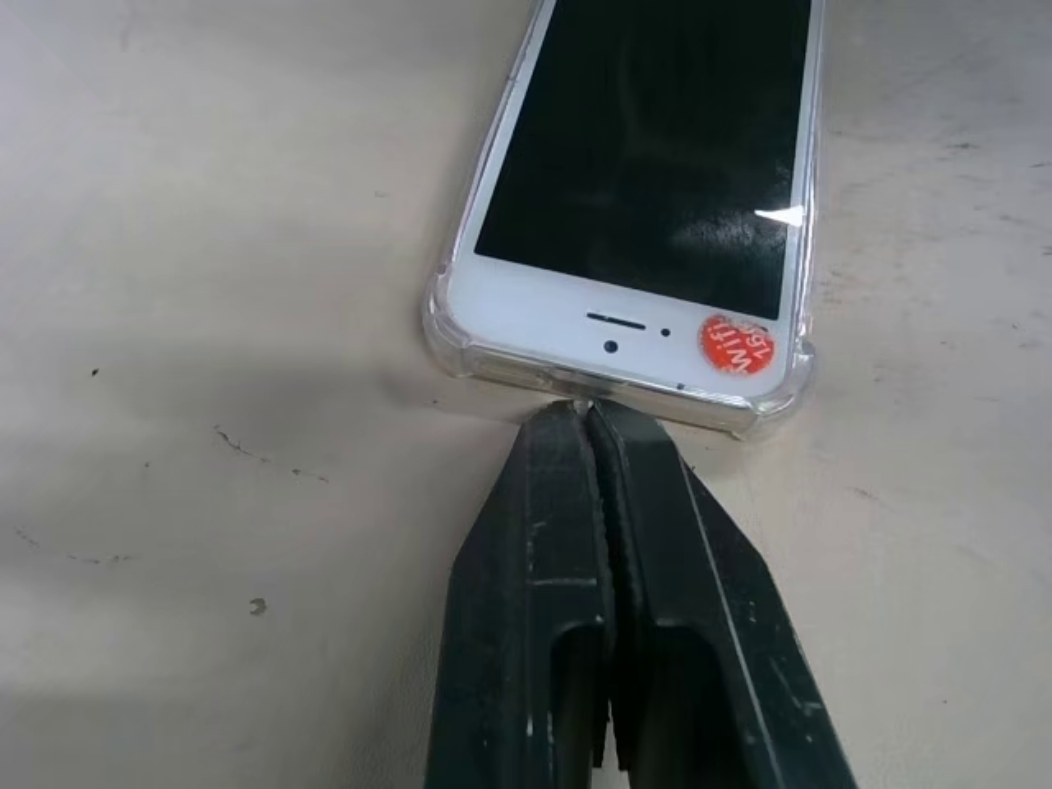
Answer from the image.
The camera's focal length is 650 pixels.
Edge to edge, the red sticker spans 1.2 cm.
